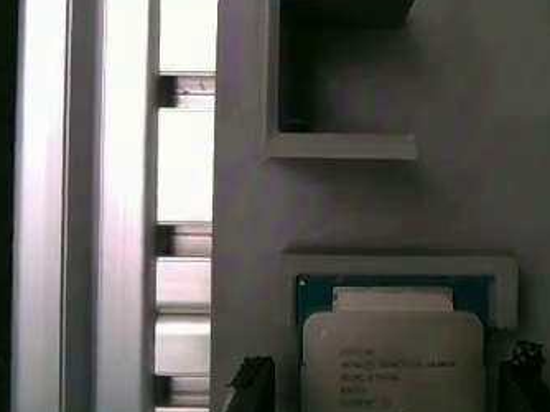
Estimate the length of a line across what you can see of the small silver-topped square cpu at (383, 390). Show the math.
Physical span: about 4.3 cm
Opposite edges: (302, 390), (484, 390)
Apparent span = 484 - 302 = 182 px
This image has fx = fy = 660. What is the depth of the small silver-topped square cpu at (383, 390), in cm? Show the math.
Depth = focal length * physical span / apparent span = 660 * 4.3 / 182 = 15.6 cm
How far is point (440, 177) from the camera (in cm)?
17.0
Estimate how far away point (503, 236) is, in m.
0.17
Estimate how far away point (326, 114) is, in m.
0.17
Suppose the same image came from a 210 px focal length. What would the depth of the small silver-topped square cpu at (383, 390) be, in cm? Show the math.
Depth = focal length * physical span / apparent span = 210 * 4.3 / 182 = 5.0 cm
